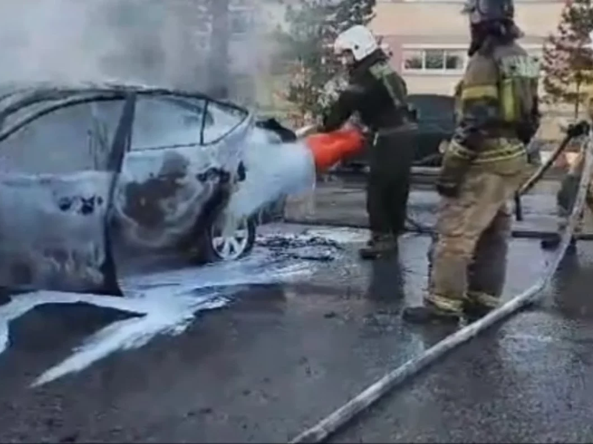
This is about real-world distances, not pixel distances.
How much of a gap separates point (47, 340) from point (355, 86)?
379 cm

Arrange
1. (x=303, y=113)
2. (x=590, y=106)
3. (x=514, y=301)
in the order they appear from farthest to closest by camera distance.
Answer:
(x=303, y=113) → (x=590, y=106) → (x=514, y=301)

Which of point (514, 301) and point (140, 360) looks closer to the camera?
point (140, 360)

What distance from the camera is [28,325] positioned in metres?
7.38

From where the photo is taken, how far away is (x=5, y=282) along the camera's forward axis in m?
7.34

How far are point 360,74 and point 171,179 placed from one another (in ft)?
6.81

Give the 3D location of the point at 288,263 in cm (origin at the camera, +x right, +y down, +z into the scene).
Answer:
(-6, 31, 995)

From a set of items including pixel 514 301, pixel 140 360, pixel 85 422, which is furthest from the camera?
pixel 514 301

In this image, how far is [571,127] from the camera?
10.5 m

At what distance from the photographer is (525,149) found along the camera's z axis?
24.9 feet

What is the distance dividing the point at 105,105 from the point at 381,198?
3106 millimetres

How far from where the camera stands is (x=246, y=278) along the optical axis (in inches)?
358

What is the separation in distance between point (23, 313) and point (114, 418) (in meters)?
2.38

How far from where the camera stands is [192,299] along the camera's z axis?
26.9ft

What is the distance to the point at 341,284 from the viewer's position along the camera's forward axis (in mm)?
8967

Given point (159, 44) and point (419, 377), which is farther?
point (159, 44)

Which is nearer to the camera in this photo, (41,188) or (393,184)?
(41,188)

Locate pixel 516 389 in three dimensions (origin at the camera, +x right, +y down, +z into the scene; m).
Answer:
(0.97, 0.74, 5.93)

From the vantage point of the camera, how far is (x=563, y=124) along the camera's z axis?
56.0 feet

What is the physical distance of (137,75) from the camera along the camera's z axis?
10.1 meters

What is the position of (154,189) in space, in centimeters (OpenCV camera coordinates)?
(-89, -21, 839)

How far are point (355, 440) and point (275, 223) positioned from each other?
21.4 feet

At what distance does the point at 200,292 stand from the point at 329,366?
2252 millimetres
